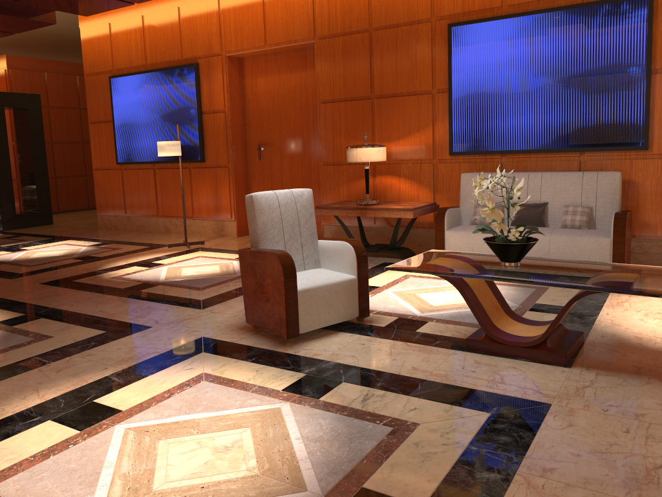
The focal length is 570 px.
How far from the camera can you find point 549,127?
5.94 metres

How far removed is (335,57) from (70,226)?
6.51 metres

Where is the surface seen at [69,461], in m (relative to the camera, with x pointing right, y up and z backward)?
(-1.09, -0.98, -2.39)

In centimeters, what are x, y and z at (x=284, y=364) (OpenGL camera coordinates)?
(-28, -82, -338)

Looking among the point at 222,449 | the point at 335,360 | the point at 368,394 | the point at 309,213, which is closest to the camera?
the point at 222,449

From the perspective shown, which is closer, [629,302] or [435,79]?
[629,302]

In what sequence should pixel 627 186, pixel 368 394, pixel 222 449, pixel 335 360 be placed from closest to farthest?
pixel 222 449 → pixel 368 394 → pixel 335 360 → pixel 627 186

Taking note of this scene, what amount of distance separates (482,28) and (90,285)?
192 inches

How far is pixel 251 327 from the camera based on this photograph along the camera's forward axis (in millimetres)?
4134

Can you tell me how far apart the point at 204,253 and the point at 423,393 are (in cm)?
487

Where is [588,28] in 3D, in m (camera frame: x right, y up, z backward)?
(2.54, 1.93, -5.64)

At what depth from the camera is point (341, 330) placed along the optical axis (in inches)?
157

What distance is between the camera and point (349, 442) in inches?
96.5

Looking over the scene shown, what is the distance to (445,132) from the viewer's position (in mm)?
6602

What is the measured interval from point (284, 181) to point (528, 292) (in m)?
4.45

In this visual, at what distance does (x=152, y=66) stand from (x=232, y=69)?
4.99 ft

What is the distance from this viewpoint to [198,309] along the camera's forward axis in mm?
4672

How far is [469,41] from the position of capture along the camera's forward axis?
6.27 meters

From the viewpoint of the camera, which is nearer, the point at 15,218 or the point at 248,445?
the point at 248,445

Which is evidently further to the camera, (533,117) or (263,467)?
(533,117)

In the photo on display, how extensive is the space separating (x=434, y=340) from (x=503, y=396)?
890 mm

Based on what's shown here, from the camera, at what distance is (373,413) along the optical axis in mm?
2713

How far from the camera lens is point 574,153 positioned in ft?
19.4
